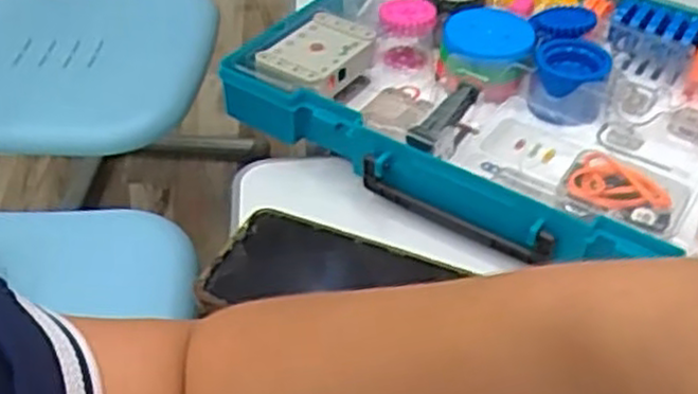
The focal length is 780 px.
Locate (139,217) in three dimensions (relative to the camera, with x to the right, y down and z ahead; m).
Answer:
(-0.229, 0.023, 0.858)

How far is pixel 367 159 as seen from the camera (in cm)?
45.0

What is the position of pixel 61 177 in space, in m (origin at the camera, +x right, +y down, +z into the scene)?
(-0.539, -0.037, 1.475)

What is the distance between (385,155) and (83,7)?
79.7 cm

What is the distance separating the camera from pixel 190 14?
1.094 metres

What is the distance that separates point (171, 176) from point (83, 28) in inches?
15.43

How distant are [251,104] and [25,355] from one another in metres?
0.282

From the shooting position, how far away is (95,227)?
858 mm

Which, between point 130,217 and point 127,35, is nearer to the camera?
point 130,217

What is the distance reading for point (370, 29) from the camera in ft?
1.701

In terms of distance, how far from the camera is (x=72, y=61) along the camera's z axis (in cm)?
106.8

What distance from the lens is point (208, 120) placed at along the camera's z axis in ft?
4.886

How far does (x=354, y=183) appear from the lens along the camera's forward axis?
0.485 metres

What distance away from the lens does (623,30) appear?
20.42 inches

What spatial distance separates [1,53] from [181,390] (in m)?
0.978

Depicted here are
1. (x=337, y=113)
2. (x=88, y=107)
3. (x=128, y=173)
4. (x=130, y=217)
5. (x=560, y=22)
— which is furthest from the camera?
(x=128, y=173)

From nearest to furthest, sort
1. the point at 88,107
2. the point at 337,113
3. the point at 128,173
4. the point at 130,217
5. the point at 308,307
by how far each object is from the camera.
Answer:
the point at 308,307 < the point at 337,113 < the point at 130,217 < the point at 88,107 < the point at 128,173

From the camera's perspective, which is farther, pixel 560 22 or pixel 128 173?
pixel 128 173

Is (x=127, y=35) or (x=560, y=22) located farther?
(x=127, y=35)

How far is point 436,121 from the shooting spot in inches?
18.58

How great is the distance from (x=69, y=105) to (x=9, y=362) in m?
0.884

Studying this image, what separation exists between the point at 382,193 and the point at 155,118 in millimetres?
577

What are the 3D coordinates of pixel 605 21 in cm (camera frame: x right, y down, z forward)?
(17.7, -12.1, 53.4)
